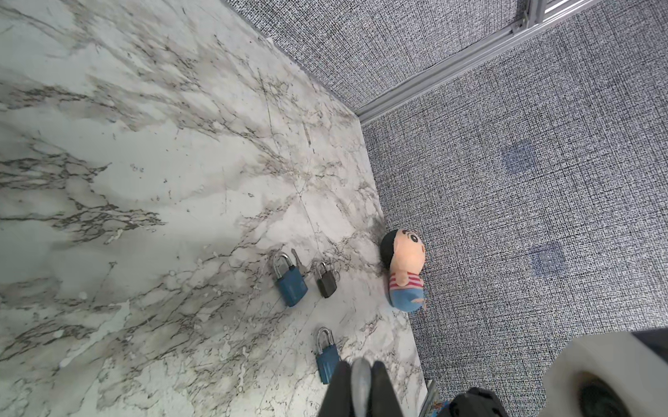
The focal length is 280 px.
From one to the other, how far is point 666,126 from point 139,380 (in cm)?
90.7

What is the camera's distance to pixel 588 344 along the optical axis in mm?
79

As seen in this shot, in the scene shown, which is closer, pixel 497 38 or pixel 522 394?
pixel 522 394

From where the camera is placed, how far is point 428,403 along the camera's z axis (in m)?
0.61

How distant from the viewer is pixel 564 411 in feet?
0.28

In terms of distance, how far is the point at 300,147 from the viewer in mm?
493

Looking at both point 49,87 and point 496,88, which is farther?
point 496,88

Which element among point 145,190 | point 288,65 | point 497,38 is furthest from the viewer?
point 497,38

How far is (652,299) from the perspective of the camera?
1.638ft

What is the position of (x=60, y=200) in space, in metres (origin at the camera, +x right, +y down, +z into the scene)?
(-0.186, -0.005, 0.210)

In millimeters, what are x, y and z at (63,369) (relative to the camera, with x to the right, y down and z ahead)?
(-165, 92, 184)

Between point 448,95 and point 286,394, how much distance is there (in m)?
0.74

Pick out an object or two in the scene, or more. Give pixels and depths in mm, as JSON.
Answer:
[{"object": "shackle", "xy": [361, 389], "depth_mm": 77}]

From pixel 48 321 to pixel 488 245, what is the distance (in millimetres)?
734

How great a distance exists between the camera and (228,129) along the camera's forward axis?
36.3 centimetres

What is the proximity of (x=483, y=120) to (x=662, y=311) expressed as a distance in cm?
52.3

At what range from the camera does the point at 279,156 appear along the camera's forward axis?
1.429ft

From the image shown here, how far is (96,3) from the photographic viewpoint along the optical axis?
10.90 inches
